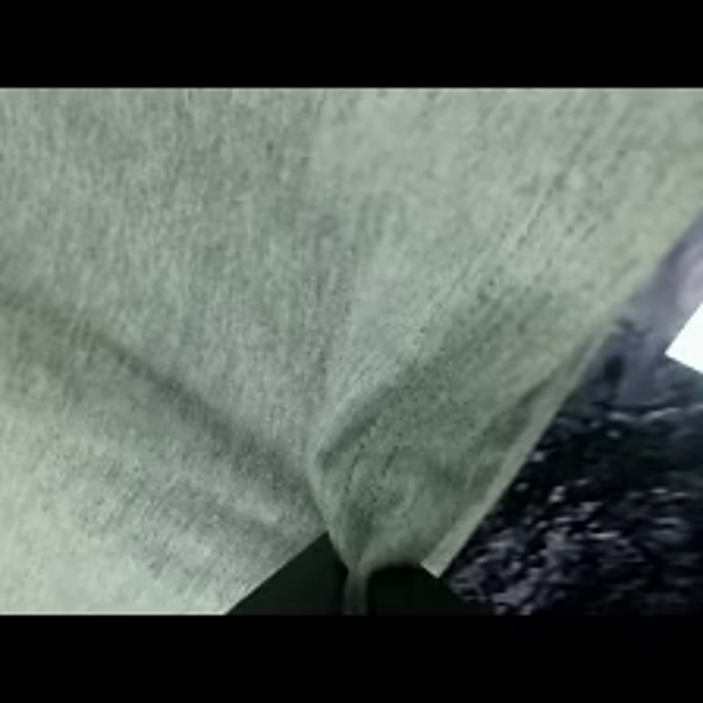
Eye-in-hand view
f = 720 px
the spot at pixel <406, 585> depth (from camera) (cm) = 15.1
